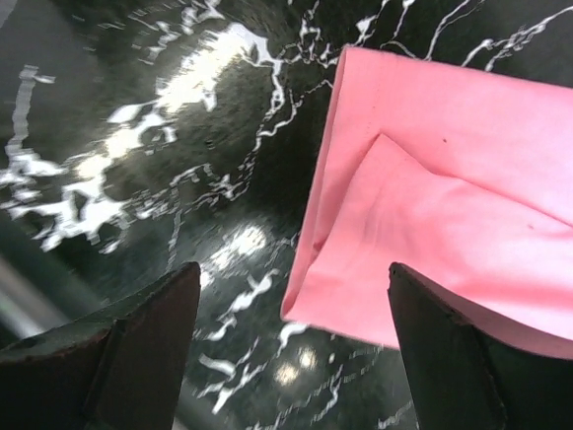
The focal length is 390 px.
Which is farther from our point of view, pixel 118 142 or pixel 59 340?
pixel 118 142

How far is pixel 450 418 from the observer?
0.088 meters

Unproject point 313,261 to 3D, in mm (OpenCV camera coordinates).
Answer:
(14, 24, 197)

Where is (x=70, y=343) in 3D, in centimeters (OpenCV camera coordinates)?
(-4.1, 2.5, 7.4)

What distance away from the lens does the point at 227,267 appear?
214 mm

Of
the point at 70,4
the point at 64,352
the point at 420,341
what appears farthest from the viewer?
the point at 70,4

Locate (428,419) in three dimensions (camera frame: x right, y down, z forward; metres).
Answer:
(0.039, 0.056, 0.103)

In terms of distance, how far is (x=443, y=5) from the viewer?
0.176 meters

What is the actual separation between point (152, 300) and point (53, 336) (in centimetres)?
2.7

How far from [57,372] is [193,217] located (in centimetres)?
14.6

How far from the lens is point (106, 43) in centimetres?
18.2

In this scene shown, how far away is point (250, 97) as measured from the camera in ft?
0.618

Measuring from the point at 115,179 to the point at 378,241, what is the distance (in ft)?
0.452

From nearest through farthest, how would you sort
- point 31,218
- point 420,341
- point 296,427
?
1. point 420,341
2. point 31,218
3. point 296,427

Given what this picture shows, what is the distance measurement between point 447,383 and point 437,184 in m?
0.124

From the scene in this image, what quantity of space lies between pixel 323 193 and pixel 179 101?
0.084 metres

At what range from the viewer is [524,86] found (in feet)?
0.598

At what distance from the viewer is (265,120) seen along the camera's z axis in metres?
0.191

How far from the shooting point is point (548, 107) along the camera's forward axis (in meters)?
0.184

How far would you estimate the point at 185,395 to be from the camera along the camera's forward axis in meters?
0.239

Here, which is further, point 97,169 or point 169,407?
point 97,169

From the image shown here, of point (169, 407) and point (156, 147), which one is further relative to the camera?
point (156, 147)

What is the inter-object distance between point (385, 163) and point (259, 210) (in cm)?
6.8
